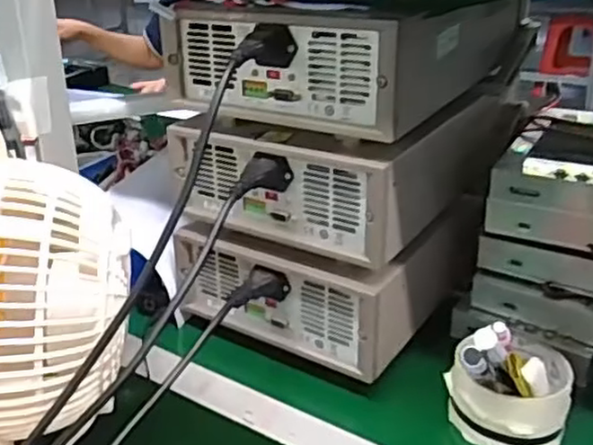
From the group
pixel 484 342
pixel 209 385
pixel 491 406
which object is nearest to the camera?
pixel 484 342

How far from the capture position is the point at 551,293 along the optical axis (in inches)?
26.37

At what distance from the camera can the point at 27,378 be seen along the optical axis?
446 millimetres

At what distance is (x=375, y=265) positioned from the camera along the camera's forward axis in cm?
56.3

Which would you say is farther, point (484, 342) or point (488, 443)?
point (488, 443)

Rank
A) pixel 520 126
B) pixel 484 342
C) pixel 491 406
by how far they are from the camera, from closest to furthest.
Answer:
pixel 484 342 → pixel 491 406 → pixel 520 126

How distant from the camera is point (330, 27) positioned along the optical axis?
511 mm

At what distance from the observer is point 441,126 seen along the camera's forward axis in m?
0.615

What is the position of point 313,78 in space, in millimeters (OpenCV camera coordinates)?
(12, -112, 535)

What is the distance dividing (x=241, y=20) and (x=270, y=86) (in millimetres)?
58

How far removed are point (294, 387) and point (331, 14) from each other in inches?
14.34

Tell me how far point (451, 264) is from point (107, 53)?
1234 millimetres

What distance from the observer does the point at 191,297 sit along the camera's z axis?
0.693 metres

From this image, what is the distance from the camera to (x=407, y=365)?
0.669 metres

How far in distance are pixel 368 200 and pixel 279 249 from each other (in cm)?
11.1

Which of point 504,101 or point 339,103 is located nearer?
point 339,103

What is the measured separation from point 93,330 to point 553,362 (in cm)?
37.5

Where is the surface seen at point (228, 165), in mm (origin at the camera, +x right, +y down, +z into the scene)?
(-63, -52, 622)

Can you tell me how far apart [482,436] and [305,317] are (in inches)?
6.77

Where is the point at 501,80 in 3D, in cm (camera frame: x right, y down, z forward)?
(19.8, -13.9, 69.3)

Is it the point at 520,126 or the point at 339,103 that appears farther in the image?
the point at 520,126

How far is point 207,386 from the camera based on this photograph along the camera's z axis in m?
0.621

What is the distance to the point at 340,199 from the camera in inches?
22.34
